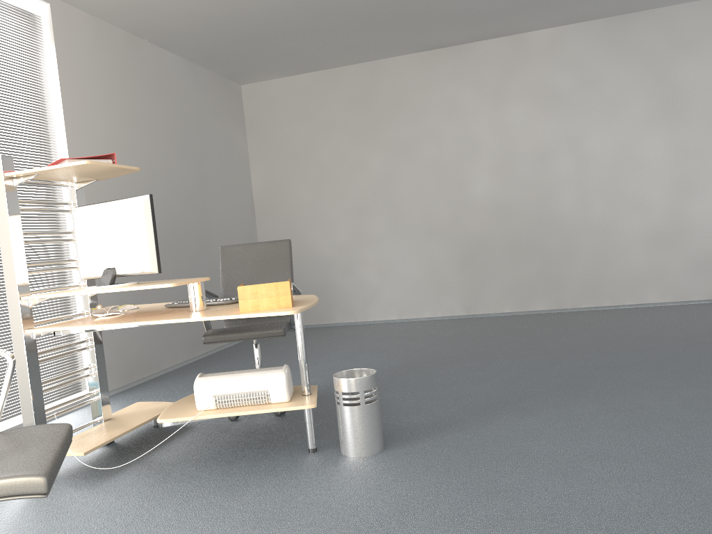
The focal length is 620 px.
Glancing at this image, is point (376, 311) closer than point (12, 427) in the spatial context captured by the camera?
No

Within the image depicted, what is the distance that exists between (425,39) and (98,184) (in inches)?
142

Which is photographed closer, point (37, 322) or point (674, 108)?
point (37, 322)

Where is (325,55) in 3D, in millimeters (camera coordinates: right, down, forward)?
(-324, -2267, 6602)

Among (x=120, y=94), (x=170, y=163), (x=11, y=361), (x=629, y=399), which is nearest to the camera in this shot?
(x=11, y=361)

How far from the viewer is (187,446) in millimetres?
3259

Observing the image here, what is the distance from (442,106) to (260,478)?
5.11 meters

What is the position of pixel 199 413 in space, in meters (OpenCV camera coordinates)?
(-0.70, 0.66, 2.77)

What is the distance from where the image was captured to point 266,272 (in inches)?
160

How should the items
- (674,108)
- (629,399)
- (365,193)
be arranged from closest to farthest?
(629,399), (674,108), (365,193)

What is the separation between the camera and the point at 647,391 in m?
3.41

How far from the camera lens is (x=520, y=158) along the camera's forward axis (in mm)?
6635

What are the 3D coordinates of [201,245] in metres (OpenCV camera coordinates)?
(-1.56, -0.22, 6.24)

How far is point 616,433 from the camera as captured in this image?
2.80 metres

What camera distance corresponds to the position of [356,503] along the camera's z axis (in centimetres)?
234

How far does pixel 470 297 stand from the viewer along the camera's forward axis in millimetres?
6886

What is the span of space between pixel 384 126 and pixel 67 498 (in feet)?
17.4

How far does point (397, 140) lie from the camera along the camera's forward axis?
6983 millimetres

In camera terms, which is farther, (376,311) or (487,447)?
(376,311)

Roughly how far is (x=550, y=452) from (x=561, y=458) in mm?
84

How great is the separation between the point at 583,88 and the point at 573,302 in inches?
88.1

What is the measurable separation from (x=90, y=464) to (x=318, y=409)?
128 cm

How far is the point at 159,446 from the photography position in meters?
3.31
